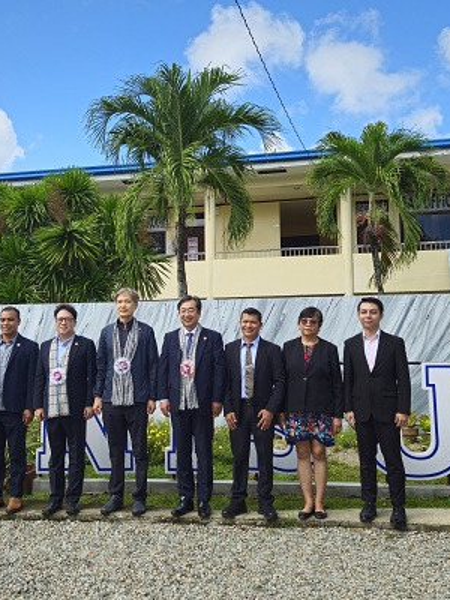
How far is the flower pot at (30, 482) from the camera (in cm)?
562.9
